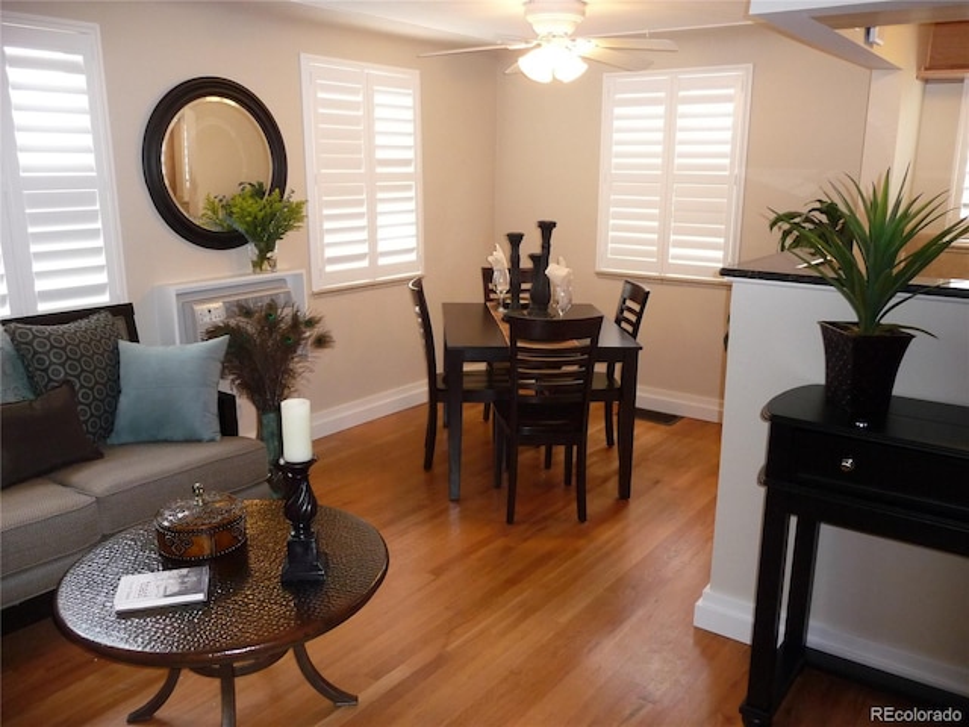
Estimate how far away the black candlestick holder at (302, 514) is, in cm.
203.5
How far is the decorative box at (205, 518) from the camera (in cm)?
216.6
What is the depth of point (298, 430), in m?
1.886
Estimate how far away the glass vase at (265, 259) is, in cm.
412.9
